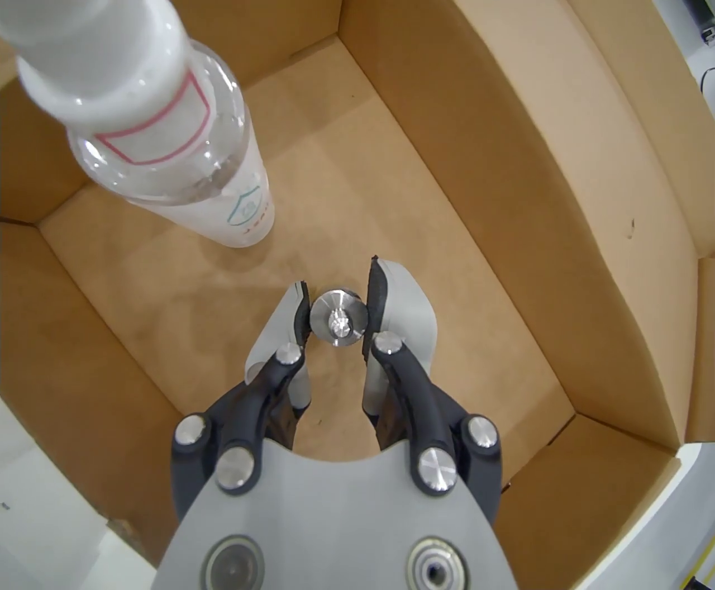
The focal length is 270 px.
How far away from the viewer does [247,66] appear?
0.138 metres

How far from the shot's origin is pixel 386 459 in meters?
0.059

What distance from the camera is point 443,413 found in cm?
7.1

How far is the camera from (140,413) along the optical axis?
122 mm

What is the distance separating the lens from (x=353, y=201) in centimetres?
15.8

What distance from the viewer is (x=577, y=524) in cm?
13.5

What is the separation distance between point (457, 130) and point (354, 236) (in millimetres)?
77

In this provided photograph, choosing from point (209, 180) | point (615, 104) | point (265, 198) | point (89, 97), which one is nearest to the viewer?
point (89, 97)

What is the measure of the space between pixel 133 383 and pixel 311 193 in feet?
0.442

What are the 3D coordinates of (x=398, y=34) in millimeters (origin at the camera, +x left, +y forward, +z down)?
(-25, 121, -120)

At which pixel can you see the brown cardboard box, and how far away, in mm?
(503, 212), 140 mm

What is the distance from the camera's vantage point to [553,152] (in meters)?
0.105

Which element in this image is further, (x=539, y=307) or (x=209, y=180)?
(x=539, y=307)

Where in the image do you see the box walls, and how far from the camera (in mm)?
[503, 167], 124 mm

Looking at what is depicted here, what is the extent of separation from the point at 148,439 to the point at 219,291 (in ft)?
0.247

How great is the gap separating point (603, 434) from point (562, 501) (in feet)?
0.177

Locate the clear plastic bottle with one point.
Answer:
(167, 146)

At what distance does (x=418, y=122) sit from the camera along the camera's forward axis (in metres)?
0.146

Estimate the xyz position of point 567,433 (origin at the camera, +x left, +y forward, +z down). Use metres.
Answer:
(-0.161, 0.180, 0.108)
